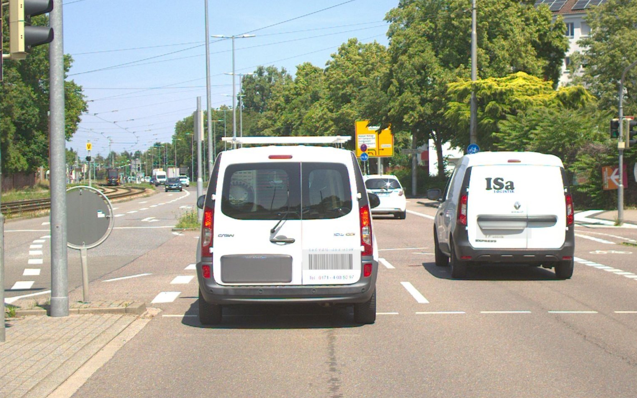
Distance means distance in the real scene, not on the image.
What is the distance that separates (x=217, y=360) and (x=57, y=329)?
247cm

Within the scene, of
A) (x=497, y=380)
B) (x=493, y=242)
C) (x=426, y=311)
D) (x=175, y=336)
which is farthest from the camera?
(x=493, y=242)

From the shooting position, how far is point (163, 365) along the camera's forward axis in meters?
11.2

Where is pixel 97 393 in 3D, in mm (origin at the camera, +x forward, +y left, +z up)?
(9805, 1504, -1314)

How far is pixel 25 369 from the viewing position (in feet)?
35.3

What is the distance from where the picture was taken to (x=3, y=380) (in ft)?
33.9

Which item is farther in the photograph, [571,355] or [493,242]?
[493,242]

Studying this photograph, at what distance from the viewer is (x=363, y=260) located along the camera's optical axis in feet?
43.5

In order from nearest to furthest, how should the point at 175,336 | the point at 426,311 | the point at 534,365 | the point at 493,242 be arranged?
the point at 534,365, the point at 175,336, the point at 426,311, the point at 493,242

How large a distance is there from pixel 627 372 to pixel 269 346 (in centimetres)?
318

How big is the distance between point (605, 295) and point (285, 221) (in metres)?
5.67

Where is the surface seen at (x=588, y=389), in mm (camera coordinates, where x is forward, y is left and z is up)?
(9906, -1863, -1303)

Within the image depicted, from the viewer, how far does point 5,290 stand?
62.6ft

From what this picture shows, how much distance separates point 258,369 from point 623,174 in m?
42.4

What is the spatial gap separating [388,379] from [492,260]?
29.4ft

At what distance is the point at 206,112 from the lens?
39240mm

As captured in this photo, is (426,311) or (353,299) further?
(426,311)

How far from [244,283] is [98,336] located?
55.5 inches

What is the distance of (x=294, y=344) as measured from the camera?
12559mm

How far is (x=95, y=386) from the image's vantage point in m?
10.2

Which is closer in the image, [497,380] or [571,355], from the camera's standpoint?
[497,380]

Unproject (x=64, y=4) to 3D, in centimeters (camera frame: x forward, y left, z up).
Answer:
(1468, 260, 197)

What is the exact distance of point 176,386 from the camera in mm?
10319
